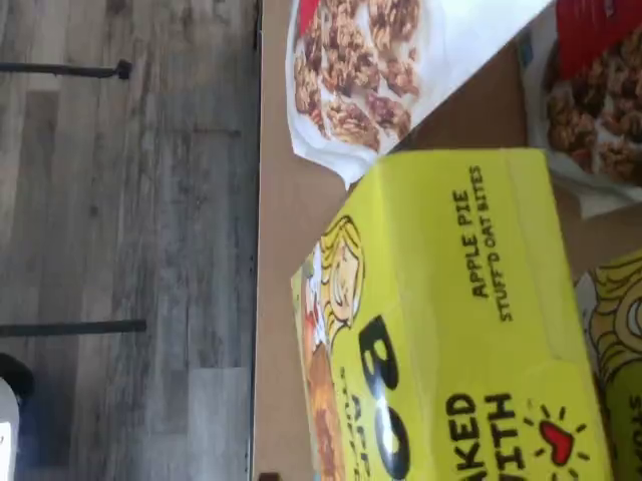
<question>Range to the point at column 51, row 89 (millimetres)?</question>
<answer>1069mm</answer>
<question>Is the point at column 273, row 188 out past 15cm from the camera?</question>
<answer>yes</answer>
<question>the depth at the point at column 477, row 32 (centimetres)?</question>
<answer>17.7cm</answer>
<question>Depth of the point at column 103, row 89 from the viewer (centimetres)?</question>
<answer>108.0cm</answer>
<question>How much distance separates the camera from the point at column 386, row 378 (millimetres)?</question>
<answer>154mm</answer>
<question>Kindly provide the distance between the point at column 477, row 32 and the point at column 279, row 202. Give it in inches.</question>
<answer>6.1in</answer>
